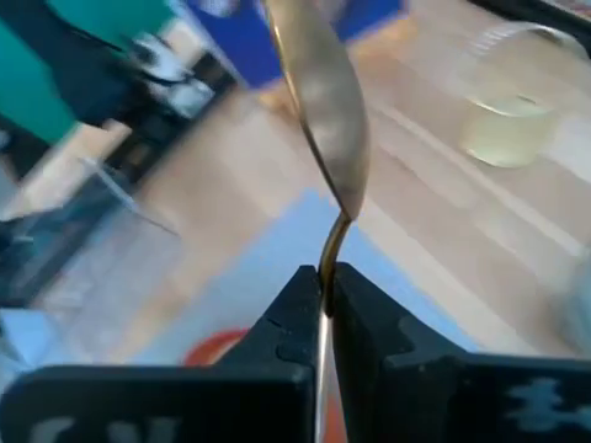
Is the separation between the gold metal spoon at (x=319, y=117) and the camera under 20 cm? -> yes
What depth would a depth sensor at the camera report for the spot at pixel (x=500, y=310)? Report lengths in centimeters. Leave out the unit. -> 35.9
Distance of the spot at pixel (x=382, y=227) from the lens? Report lengths in centimeters. Leave out the unit. -> 41.9
Of the spot at pixel (x=576, y=149) and the spot at pixel (x=374, y=153), which is a longer way from the camera? -> spot at pixel (x=374, y=153)
